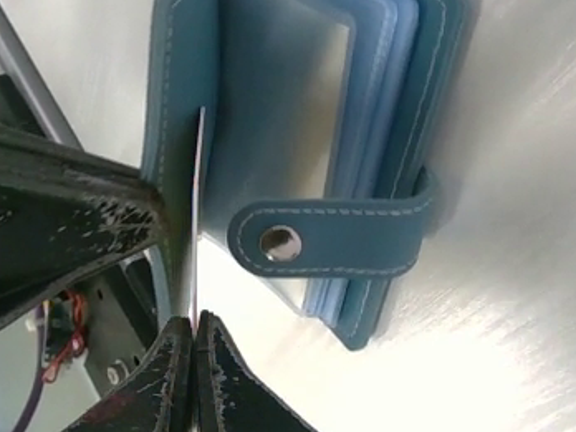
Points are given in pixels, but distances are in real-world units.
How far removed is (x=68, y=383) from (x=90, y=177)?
1.048ft

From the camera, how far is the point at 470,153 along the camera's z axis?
0.503ft

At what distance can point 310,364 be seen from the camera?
22.2 centimetres

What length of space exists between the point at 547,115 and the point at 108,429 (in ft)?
0.35

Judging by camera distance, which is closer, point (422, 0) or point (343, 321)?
point (422, 0)

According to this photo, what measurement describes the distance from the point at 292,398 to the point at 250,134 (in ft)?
0.34

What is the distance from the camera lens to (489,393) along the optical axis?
0.552 feet

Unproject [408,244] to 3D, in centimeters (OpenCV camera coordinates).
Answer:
(2.6, 0.6, 14.9)

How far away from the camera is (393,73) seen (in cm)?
15.0

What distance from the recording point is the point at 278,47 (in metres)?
0.17

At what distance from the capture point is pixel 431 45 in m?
0.15

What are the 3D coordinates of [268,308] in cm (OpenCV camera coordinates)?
(-0.7, 3.3, 23.1)

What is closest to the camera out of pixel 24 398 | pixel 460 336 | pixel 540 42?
pixel 540 42

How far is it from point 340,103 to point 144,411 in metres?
0.10

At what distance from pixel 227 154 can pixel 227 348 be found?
0.260ft

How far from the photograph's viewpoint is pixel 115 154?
292 mm

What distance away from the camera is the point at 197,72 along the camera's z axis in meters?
0.15

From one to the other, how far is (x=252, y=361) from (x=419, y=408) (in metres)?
0.08

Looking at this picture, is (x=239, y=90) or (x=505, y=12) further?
(x=239, y=90)

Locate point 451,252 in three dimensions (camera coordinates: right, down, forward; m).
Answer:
(0.040, 0.009, 0.165)

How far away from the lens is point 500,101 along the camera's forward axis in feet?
0.47

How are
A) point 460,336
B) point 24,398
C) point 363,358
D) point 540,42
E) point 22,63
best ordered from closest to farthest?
point 540,42 < point 460,336 < point 363,358 < point 22,63 < point 24,398

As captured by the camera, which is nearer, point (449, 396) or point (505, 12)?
point (505, 12)
